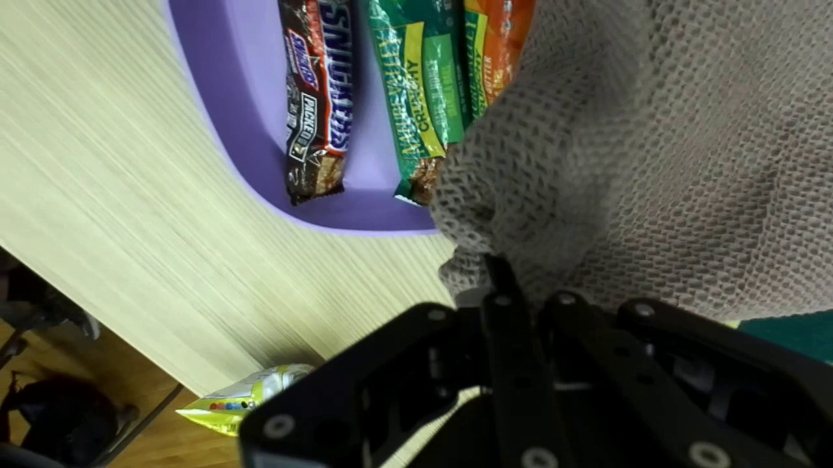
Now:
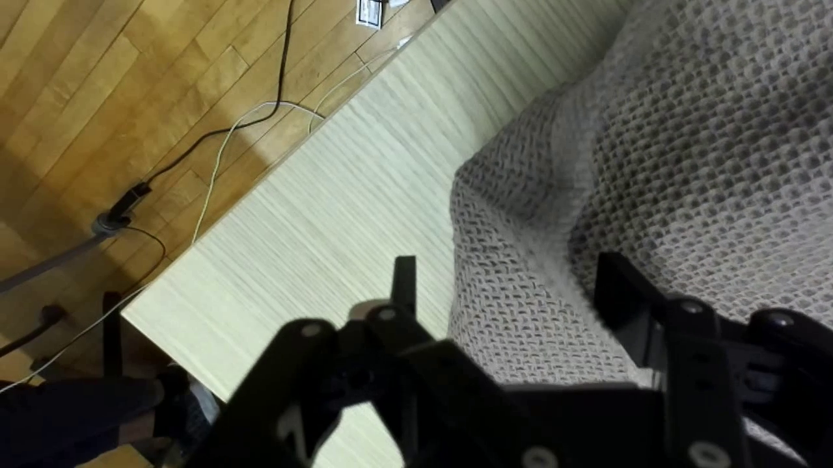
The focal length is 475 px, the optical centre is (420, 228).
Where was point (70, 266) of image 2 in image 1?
out of view
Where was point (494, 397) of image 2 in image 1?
on the gripper
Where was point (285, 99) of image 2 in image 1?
out of view
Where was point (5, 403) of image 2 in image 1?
out of view
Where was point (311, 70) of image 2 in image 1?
out of view
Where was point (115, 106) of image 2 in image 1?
out of view
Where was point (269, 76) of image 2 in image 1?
out of view
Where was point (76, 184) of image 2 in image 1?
out of view
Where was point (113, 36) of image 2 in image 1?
out of view
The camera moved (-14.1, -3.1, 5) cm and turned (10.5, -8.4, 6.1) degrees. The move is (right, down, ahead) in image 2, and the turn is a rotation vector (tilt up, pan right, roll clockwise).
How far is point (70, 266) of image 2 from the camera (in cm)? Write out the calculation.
In image 1: out of view, so can't triangulate
Depth ≈ 138.6 cm
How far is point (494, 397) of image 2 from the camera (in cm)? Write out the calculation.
In image 1: it moves with the camera, so can't triangulate
Depth ≈ 8.2 cm
